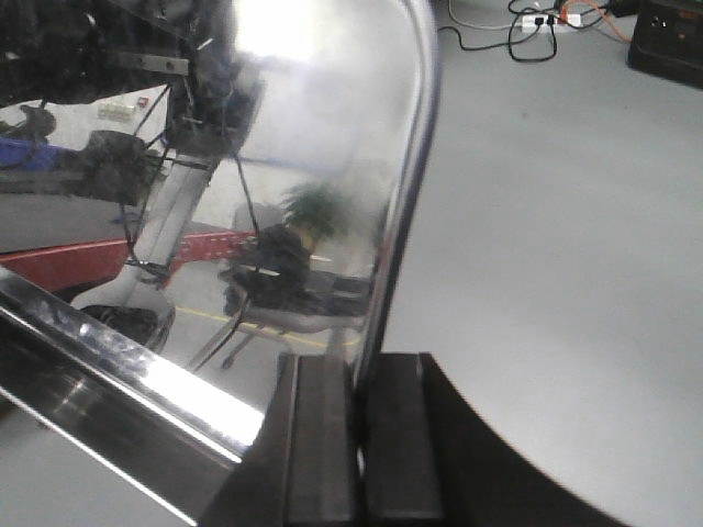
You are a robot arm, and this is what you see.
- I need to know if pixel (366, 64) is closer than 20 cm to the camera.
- Yes.
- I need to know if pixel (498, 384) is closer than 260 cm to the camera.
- Yes.
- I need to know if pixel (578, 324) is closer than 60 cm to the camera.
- No.
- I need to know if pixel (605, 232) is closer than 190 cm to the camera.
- Yes.
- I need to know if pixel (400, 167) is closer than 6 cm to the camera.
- No.
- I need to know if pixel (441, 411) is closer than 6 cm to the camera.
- No.
